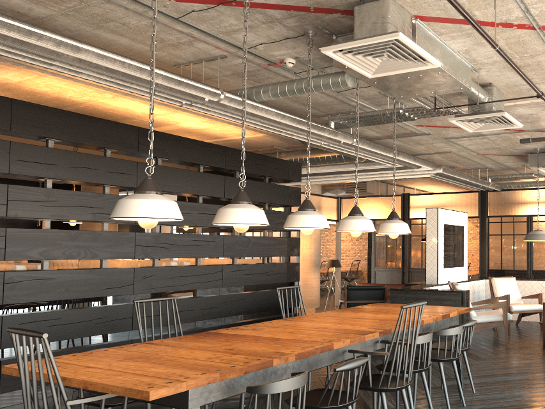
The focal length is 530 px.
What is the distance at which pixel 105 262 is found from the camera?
6.36m

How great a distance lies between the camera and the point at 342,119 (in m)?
6.15

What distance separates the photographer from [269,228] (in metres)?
7.98

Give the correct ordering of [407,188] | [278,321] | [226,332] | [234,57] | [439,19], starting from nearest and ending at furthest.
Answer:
1. [439,19]
2. [226,332]
3. [278,321]
4. [234,57]
5. [407,188]

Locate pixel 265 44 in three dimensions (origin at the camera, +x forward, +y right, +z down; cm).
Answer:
(468, -4, -133)

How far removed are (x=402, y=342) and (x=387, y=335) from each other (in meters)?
0.58

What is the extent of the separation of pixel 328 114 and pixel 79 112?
10.1 ft

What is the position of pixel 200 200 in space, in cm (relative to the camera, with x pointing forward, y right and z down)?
(729, -85, -4)

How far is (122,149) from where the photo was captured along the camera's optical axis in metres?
6.42

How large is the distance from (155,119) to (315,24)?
401cm

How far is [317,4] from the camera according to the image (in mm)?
3830

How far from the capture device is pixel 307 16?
404 centimetres

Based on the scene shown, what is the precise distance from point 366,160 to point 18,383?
646 cm

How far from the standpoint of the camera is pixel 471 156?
911 cm

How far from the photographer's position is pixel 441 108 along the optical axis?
4946 mm

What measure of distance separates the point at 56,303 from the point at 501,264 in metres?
9.20

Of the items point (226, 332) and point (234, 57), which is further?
point (234, 57)

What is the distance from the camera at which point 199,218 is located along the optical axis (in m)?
7.10

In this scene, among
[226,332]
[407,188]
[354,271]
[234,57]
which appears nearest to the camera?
[226,332]

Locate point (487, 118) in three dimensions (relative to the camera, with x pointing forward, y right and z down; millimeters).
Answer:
(5027, 2103, -881)

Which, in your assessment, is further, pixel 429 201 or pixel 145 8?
pixel 429 201

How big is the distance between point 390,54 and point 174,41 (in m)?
2.02

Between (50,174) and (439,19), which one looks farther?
(50,174)
